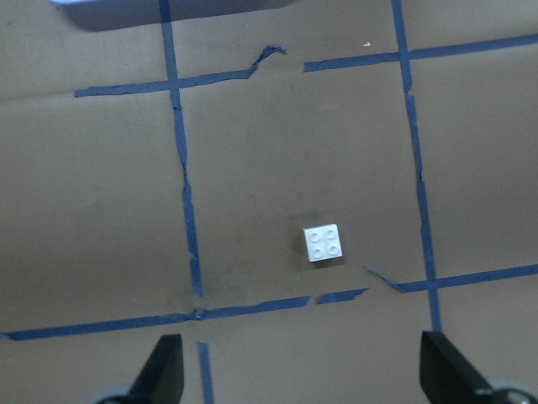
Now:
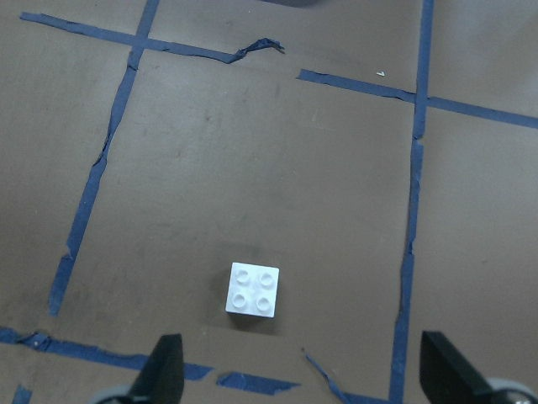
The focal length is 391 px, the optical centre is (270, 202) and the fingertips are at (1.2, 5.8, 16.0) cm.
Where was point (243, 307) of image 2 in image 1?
[321, 256]
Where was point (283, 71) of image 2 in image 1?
[291, 69]
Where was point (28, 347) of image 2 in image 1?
[193, 320]
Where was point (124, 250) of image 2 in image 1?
[228, 242]
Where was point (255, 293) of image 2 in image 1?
[325, 245]
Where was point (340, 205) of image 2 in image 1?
[364, 163]
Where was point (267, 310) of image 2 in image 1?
[337, 253]
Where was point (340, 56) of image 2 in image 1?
[331, 40]
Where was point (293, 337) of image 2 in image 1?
[356, 261]
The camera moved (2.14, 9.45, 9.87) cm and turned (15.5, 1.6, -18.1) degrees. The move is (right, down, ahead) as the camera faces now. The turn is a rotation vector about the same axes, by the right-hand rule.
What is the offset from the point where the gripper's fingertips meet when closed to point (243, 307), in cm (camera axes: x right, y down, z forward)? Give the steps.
Same point in image 1: (321, 256)
Lens distortion: small
Without the rotation = (321, 256) rotated by (-15.5, -1.6, 18.1) degrees = (275, 382)
Parallax in y = 382 - 307 = 75 px
Pixels from centre = 382 - 202 = 180 px
Depth = (focal length * move down - pixels from centre * move ahead) / parallax = (391 * 9.45 - 180 * 9.87) / 75 = (3694.95 - 1776.6) / 75 = 1918.35 / 75 = 25.6 cm
Right of the camera = (x - centre x) * depth / focal length = (243 - 270) * 25.6 / 391 = -1.8 cm
Down from the camera = (y - centre y) * depth / focal length = (307 - 202) * 25.6 / 391 = 6.9 cm
Offset = (right, down, depth) - fingertips = (-1.8, 6.9, 25.6) - (1.2, 5.8, 16.0) = (-3.0, 1.1, 9.6) cm
Would the fingertips close on that exact spot? no
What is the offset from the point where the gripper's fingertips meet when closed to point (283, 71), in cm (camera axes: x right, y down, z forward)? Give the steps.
Same point in image 1: (291, 69)
Lens distortion: small
Without the rotation = (291, 69) rotated by (-15.5, -1.6, 18.1) degrees = (302, 189)
Parallax in y = 189 - 71 = 118 px
Pixels from centre = 189 - 202 = -13 px
Depth = (focal length * move down - pixels from centre * move ahead) / parallax = (391 * 9.45 - (-13) * 9.87) / 118 = (3694.95 - (-128.31)) / 118 = 3823.26 / 118 = 32.4 cm
Right of the camera = (x - centre x) * depth / focal length = (283 - 270) * 32.4 / 391 = 1.1 cm
Down from the camera = (y - centre y) * depth / focal length = (71 - 202) * 32.4 / 391 = -10.9 cm
Offset = (right, down, depth) - fingertips = (1.1, -10.9, 32.4) - (1.2, 5.8, 16.0) = (-0.1, -16.7, 16.4) cm
Would the fingertips close on that exact spot? no
